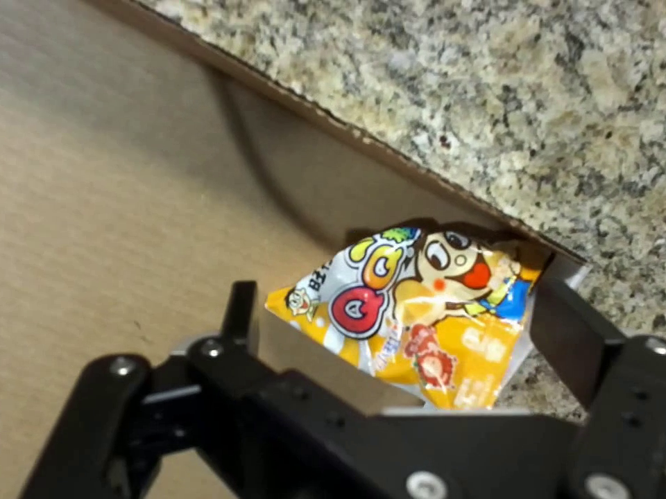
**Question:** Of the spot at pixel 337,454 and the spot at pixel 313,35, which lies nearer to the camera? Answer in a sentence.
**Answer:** It's the spot at pixel 337,454.

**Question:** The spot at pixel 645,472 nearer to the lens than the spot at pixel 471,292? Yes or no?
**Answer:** Yes.

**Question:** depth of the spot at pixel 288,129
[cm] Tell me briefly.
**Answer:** Estimated at 21.7 centimeters.

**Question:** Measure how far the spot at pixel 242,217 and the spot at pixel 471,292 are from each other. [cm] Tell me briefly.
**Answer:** Best guess: 10.3 centimeters.

